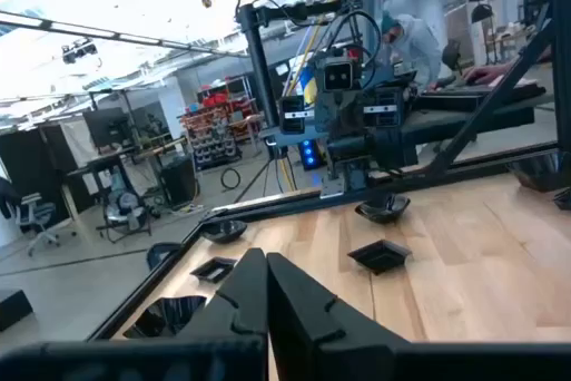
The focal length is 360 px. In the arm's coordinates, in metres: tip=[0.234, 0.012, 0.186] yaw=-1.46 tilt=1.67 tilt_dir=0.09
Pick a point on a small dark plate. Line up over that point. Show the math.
Small dark plate: at (217, 267)
Spot straight below the gripper: below the image
Offset right in the image ~ -0.093 m
Offset up in the image ~ 0.406 m
Image right, in the arm's axes = (cos(yaw), sin(yaw)) = (cos(-1.46), sin(-1.46)) = (0.111, -0.994)
Image up, in the arm's axes = (-sin(yaw), cos(yaw)) = (0.994, 0.111)
Move = offset right * image right + offset up * image up = -0.093 * (0.111, -0.994) + 0.406 * (0.994, 0.111) = (0.393, 0.138) m
Goal = tip + move = (0.234, 0.012) + (0.393, 0.138) = (0.627, 0.150) m
Distance to move = sqrt(0.393**2 + 0.138**2) = 0.417 m
Lined up before moving (within 0.02 m)? 0.417 >= 0.02, so no
